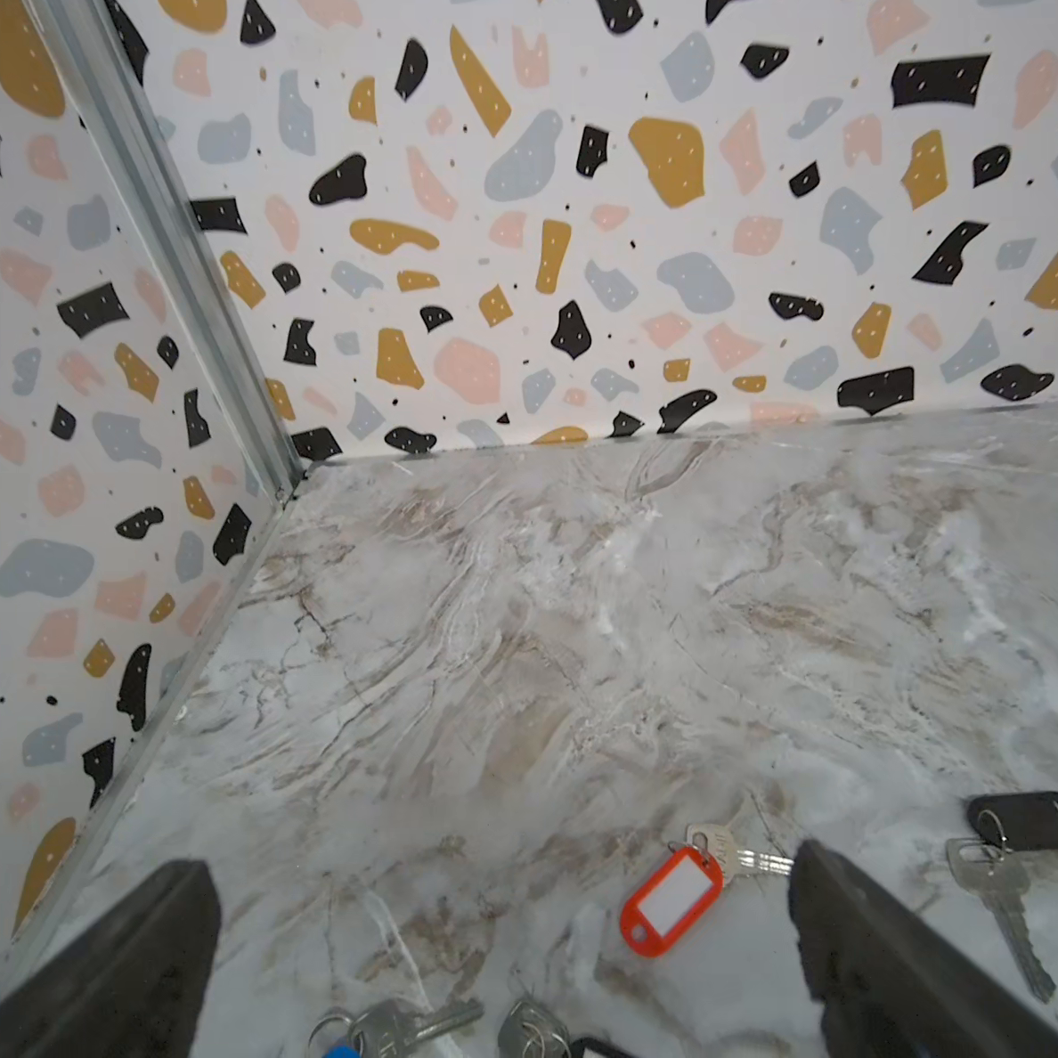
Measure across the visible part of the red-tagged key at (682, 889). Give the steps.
Physical size ~ 4.8 cm
Edges: (629, 945), (712, 858)
Size in the image = sqrt((712 - 629)**2 + (945 - 858)**2) = 120 px
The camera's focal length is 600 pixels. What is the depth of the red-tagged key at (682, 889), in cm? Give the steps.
Distance = focal length * physical size / size in the image = 600 * 4.8 / 120 = 24.0 cm
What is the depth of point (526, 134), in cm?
40.5
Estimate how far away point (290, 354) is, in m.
0.523
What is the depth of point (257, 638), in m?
0.403
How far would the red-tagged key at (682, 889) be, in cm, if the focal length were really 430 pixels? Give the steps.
Distance = focal length * physical size / size in the image = 430 * 4.8 / 120 = 17.2 cm
